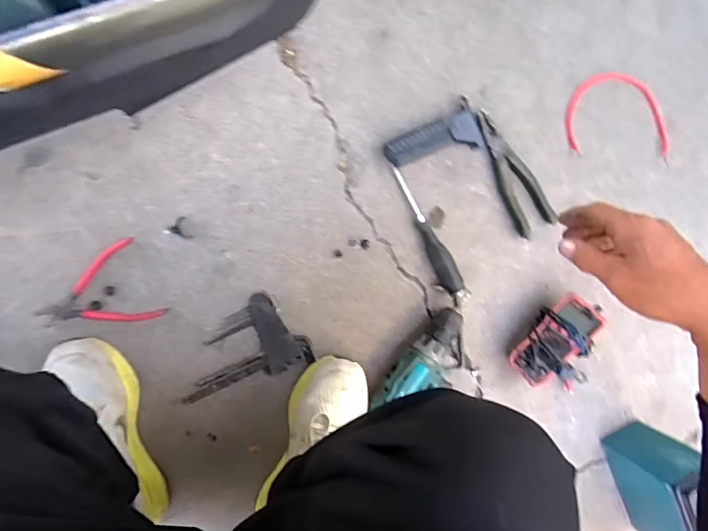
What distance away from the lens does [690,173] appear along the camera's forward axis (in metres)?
0.70

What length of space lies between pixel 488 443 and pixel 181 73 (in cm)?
38.8

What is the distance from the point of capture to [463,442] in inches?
12.15

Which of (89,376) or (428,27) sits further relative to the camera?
(428,27)

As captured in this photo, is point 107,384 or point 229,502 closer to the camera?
point 107,384

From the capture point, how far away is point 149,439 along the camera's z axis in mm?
635

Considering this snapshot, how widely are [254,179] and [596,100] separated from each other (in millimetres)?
501

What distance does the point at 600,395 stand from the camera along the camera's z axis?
72.3 cm

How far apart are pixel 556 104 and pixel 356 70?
294 mm

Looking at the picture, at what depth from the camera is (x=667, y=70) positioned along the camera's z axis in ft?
2.23

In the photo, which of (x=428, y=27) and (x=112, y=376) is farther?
(x=428, y=27)

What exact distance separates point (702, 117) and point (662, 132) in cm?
6.8

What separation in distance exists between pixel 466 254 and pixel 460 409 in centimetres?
39.2

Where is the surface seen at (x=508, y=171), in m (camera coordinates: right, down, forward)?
(0.216, -0.130, 0.654)

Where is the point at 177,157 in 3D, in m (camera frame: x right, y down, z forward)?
(-0.226, -0.139, 0.626)

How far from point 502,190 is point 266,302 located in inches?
14.37

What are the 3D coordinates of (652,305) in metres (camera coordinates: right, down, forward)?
(0.226, 0.031, 0.346)

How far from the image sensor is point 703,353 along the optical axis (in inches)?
13.09

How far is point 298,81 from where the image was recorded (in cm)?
63.6

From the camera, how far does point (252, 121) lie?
0.63 m

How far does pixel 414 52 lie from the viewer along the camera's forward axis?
655mm
